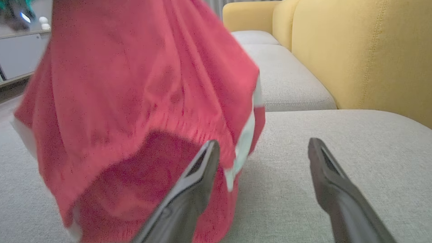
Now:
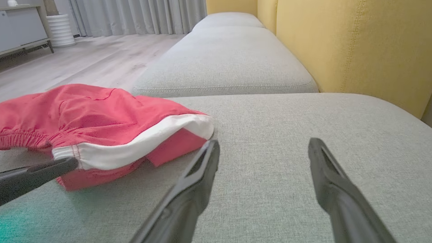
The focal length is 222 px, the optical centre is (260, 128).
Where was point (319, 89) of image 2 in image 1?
[338, 106]
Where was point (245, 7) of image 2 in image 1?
[260, 25]
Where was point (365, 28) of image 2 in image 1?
[382, 45]
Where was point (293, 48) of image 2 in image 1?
[309, 64]
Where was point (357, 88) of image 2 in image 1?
[376, 104]
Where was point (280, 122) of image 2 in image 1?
[302, 140]
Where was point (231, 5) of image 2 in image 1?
[246, 24]
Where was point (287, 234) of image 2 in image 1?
out of view
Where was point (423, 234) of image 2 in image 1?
out of view
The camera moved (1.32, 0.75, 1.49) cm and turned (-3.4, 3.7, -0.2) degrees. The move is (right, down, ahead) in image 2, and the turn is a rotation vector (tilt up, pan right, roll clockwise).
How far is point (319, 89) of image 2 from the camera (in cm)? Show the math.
In image 1: (338, 106)
Lens distortion: small
Without the rotation = (338, 106) rotated by (3.4, -3.7, 0.2) degrees = (323, 93)
Shift in x = 323 - 319 = 4 px, too small to triangulate
Depth ~ 70.8 cm
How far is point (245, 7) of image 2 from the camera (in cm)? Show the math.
In image 1: (260, 25)
Lens distortion: small
Without the rotation = (260, 25) rotated by (3.4, -3.7, 0.2) degrees = (246, 8)
Shift in x = 246 - 245 = 1 px, too small to triangulate
Depth ~ 251.7 cm
